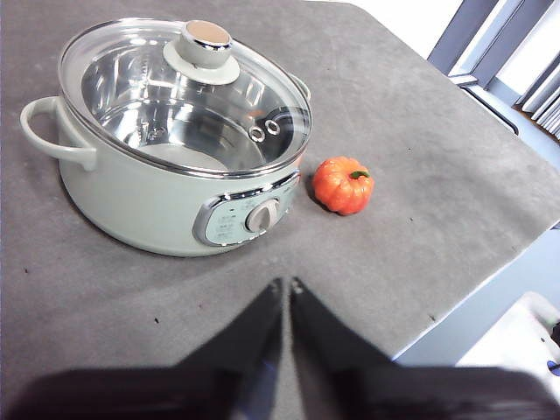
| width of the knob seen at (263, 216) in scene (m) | 0.038 |
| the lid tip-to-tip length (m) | 0.240 |
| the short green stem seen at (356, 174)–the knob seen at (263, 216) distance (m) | 0.186 |
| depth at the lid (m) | 0.486 |
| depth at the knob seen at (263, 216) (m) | 0.380 |
